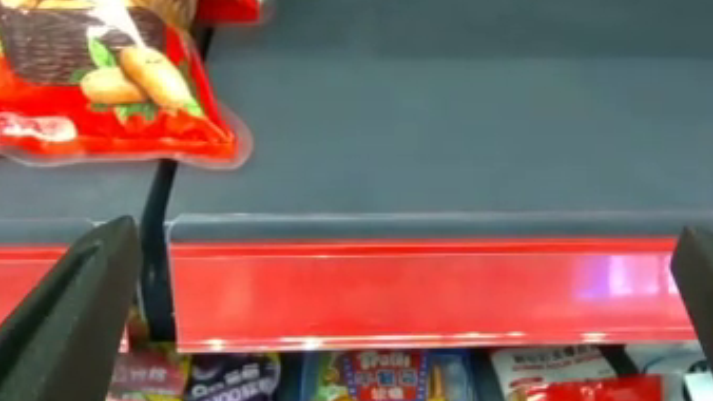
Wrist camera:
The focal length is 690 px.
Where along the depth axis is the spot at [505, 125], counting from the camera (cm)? Depth: 27.6cm.
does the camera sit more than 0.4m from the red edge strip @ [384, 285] Nope
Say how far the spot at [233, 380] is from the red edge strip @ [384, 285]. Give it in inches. Around 16.3in, point to point.
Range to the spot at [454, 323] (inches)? I'd say 9.2in.
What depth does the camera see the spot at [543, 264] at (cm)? 23.1cm or so.
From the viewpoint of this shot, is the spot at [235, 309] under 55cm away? Yep
